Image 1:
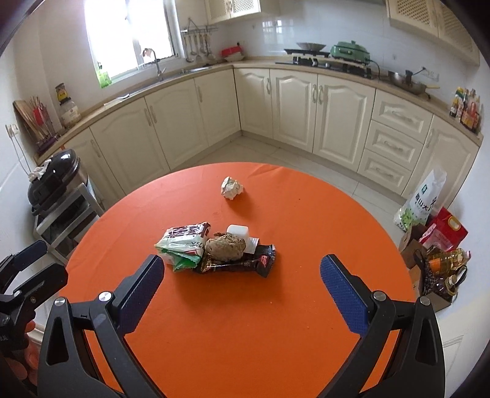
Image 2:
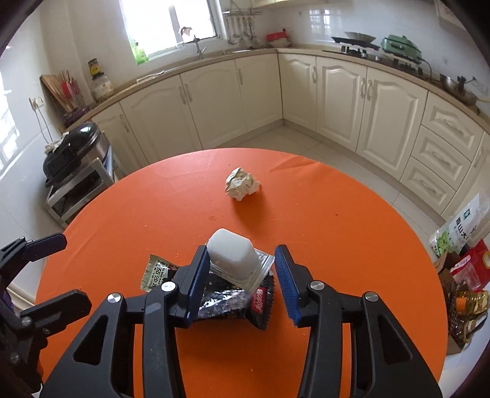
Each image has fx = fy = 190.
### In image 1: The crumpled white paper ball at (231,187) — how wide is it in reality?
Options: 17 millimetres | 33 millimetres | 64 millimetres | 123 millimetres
33 millimetres

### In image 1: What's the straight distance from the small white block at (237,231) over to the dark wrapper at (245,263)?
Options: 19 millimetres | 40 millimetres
40 millimetres

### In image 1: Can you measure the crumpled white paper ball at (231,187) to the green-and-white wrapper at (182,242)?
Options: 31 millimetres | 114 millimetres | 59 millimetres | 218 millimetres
114 millimetres

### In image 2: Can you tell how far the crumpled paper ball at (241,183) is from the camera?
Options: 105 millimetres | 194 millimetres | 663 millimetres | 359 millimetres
194 millimetres

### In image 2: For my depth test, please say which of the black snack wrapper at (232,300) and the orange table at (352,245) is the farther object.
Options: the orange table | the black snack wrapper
the orange table

